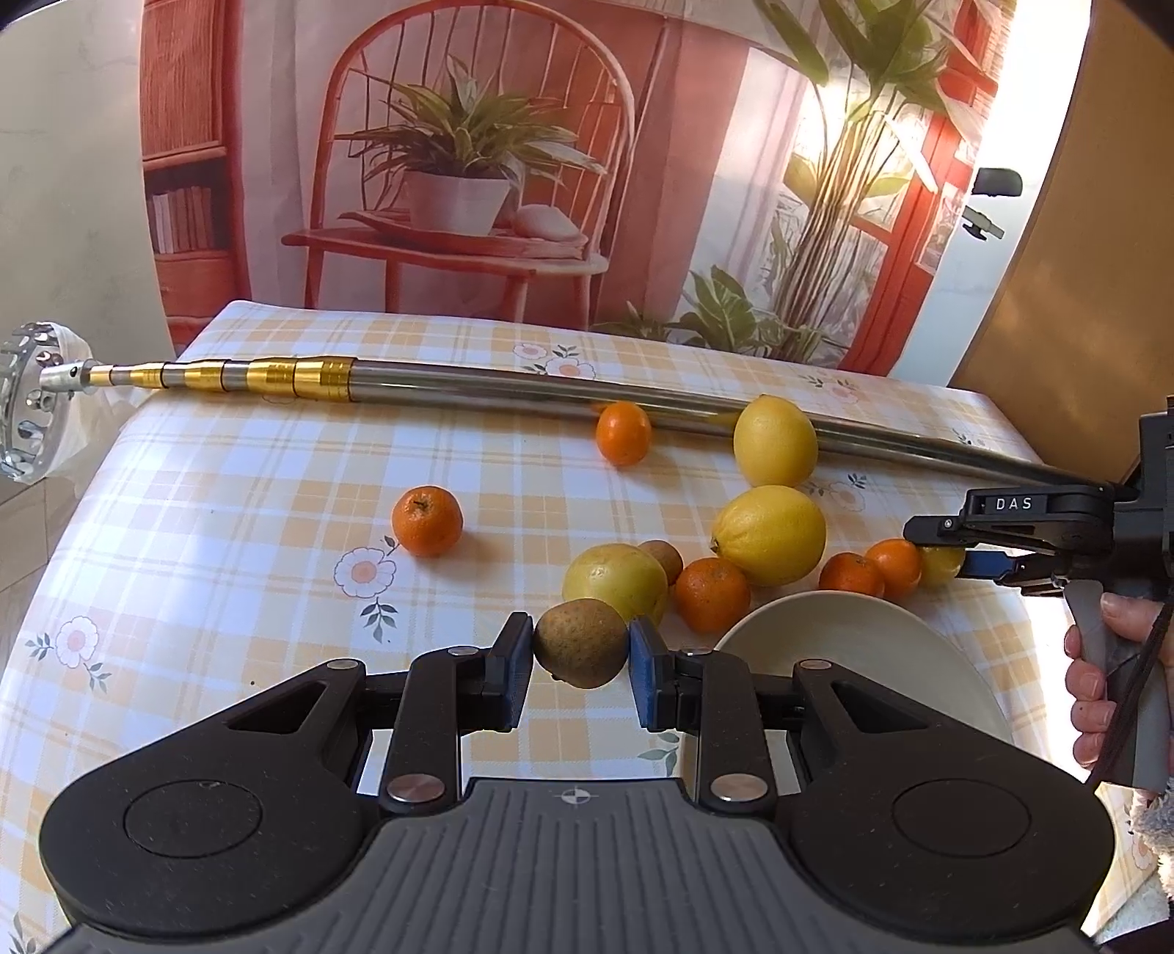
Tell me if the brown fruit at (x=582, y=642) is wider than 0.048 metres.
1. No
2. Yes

1

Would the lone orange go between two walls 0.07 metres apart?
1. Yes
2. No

1

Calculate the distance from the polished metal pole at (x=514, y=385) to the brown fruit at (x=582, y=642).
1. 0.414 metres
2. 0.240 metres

2

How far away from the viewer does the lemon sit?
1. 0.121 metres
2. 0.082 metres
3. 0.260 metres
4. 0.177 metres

3

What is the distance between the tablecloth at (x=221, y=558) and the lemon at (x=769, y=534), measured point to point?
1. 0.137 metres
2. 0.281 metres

2

